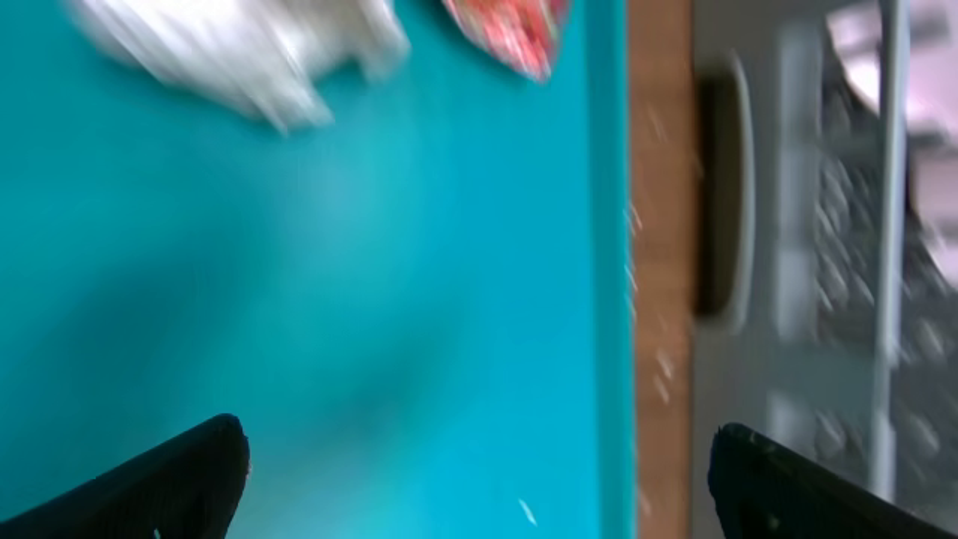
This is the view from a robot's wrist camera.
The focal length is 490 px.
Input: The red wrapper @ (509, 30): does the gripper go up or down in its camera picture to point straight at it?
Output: up
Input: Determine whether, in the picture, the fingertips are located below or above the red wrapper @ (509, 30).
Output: below
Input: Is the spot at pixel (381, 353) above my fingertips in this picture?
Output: yep
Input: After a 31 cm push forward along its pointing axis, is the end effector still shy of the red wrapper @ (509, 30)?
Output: nope
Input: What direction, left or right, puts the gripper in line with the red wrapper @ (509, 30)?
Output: right
